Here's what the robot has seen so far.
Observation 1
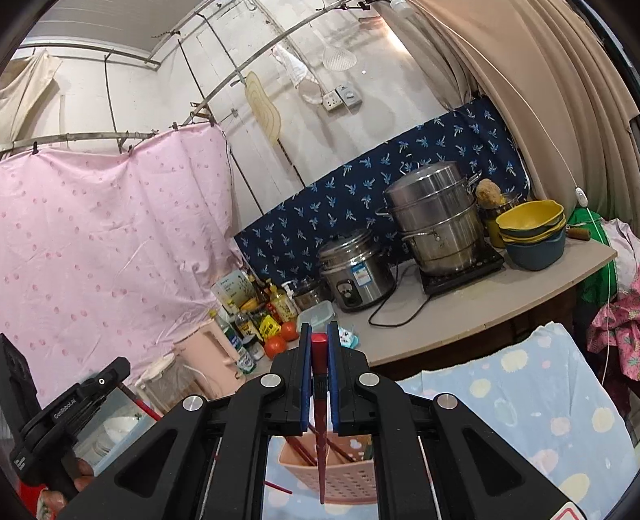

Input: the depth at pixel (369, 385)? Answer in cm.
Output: 6.8
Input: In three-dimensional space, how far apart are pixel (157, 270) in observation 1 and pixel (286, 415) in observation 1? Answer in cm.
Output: 98.7
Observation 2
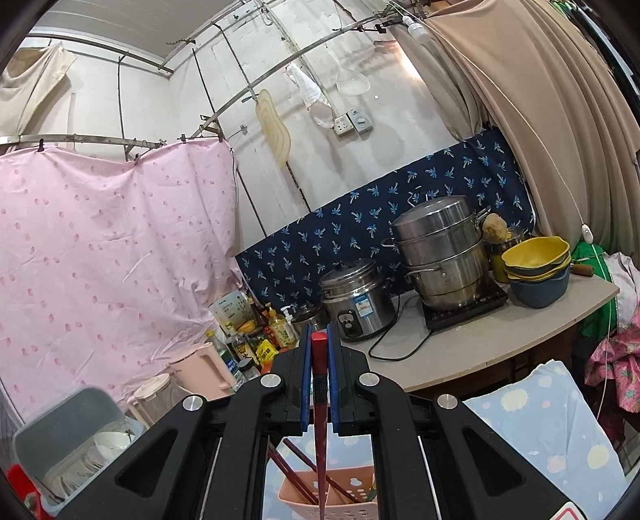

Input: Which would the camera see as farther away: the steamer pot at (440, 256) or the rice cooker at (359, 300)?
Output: rice cooker
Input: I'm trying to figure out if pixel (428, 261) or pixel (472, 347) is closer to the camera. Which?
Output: pixel (472, 347)
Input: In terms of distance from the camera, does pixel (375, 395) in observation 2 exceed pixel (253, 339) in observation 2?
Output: No.
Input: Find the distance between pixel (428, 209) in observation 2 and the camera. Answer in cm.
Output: 65.8
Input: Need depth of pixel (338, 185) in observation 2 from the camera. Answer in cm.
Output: 117.3
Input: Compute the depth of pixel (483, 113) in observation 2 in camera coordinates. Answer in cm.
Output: 77.4
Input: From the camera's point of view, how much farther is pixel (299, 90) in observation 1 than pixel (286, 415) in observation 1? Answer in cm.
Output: 81.4
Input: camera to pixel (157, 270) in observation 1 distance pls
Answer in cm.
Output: 83.0
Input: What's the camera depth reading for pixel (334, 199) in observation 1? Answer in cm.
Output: 109.3
